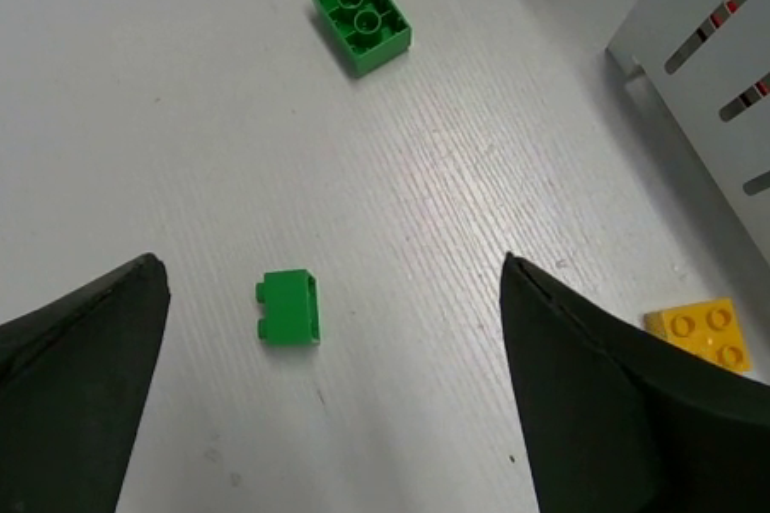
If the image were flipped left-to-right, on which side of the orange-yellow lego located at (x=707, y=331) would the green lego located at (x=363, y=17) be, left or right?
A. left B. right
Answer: B
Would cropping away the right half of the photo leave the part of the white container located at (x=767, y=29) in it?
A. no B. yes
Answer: A
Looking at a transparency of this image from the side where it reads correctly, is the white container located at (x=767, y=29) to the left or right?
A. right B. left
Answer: A
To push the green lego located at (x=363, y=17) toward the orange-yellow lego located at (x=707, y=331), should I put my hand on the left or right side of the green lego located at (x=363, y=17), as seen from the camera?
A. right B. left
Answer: B
